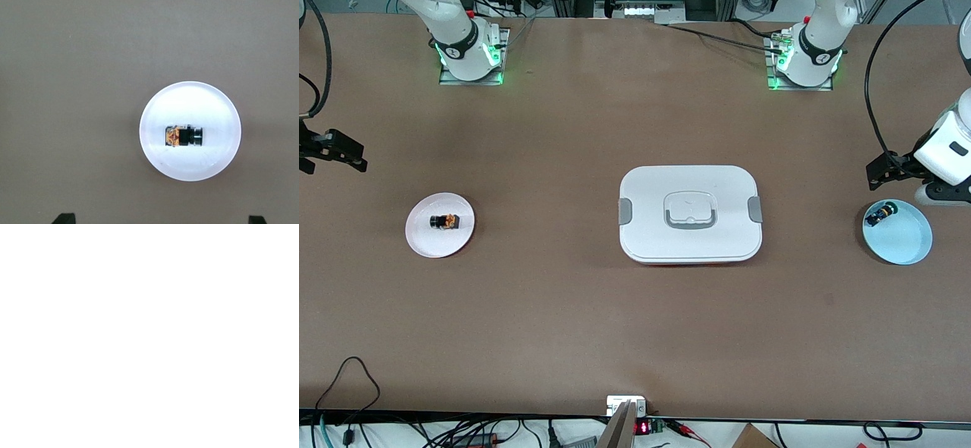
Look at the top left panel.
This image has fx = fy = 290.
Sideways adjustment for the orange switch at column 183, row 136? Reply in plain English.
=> The left-right offset of the orange switch at column 183, row 136 with respect to the end effector is 13 millimeters to the right.
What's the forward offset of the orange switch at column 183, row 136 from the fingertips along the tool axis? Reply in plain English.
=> Along the tool axis, the orange switch at column 183, row 136 sits beyond the tool tip by 357 millimeters.
